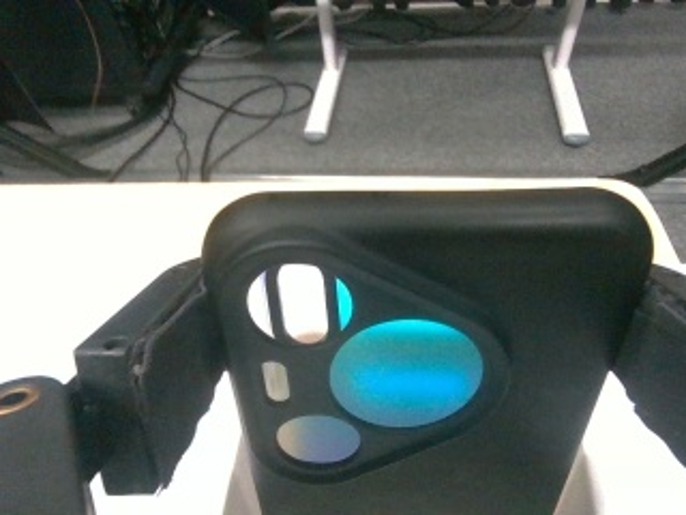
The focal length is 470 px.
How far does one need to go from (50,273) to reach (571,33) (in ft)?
5.00

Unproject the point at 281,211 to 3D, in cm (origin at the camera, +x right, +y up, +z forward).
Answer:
(-1.0, 0.8, 7.8)

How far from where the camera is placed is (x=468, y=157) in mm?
1305

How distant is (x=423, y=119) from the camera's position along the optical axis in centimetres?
143.0

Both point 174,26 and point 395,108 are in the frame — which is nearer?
point 395,108

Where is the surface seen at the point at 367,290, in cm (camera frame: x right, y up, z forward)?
(0.4, -0.6, 7.8)

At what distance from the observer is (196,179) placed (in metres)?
1.36

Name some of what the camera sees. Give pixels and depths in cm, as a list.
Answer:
- black phone (419, 365): 8.5 cm

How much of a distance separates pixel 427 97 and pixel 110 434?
1.56 m

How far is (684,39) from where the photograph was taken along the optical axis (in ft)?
5.15

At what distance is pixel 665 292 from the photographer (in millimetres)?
76

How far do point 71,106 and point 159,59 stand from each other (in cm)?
32.5

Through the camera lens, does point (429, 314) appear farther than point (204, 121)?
No

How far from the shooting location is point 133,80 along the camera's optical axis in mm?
1418

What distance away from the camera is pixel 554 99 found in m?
1.40

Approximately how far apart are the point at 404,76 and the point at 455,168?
0.49 m

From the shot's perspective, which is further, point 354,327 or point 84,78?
point 84,78

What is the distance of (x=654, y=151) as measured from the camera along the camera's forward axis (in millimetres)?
1252
